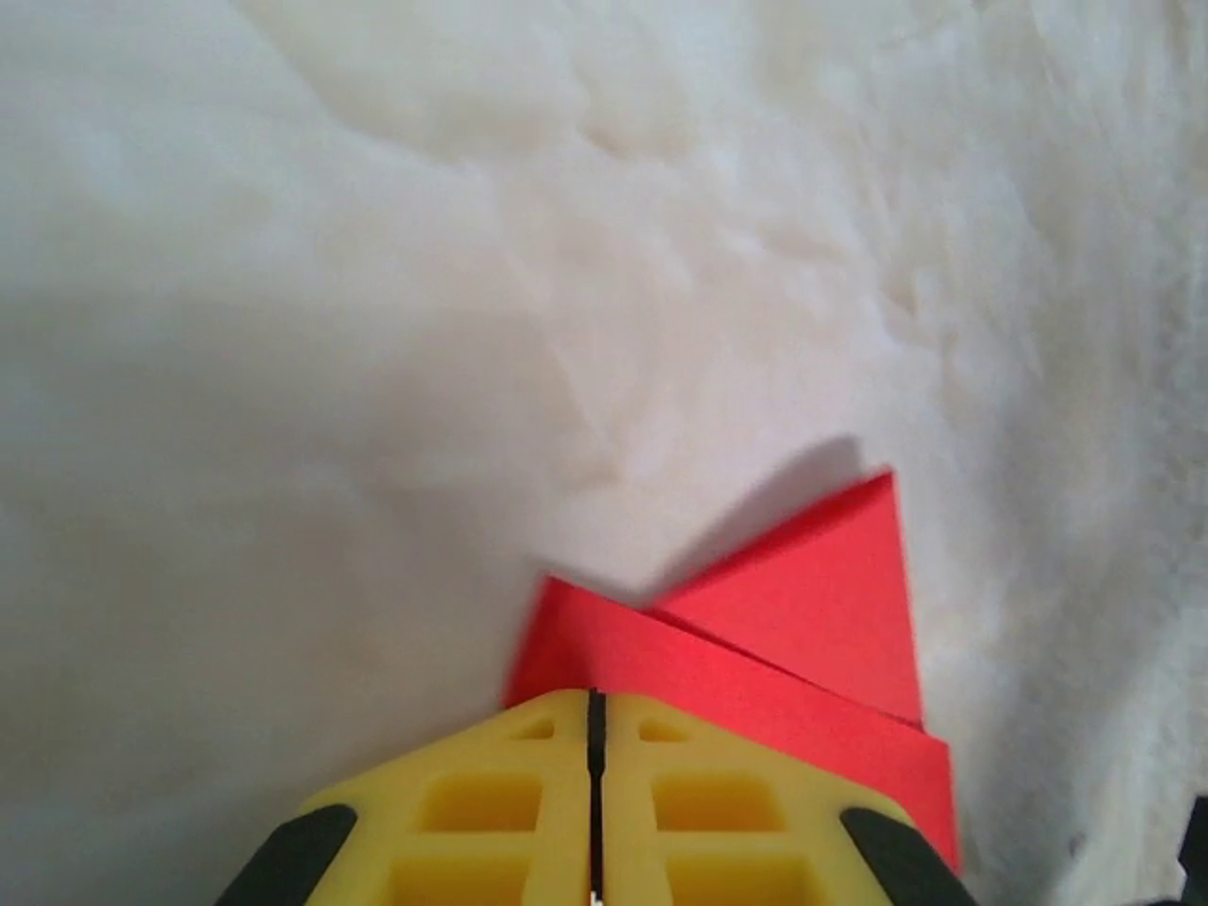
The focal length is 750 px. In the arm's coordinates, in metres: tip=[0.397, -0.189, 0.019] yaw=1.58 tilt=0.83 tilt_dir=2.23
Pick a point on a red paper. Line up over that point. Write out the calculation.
Red paper: pixel (586, 642)
Going straight down, the gripper lands at: (575, 721)
Gap right in the image ≈ 0.000 m
Gap up in the image ≈ 0.011 m
Image right, in the arm's axes = (cos(yaw), sin(yaw)) = (cos(1.58), sin(1.58)) = (-0.009, 1.000)
Image up, in the arm's axes = (-sin(yaw), cos(yaw)) = (-1.000, -0.009)
Move = gap right × image right + gap up × image up = 0.000 × (-0.009, 1.000) + 0.011 × (-1.000, -0.009) = (-0.011, 0.000) m
Goal = tip + move = (0.397, -0.189) + (-0.011, 0.000) = (0.386, -0.189) m
Distance to move = √((-0.011)² + 0.000²) = 0.011 m
Lined up to begin with (within 0.02 m)? 0.011 < 0.02, so yes
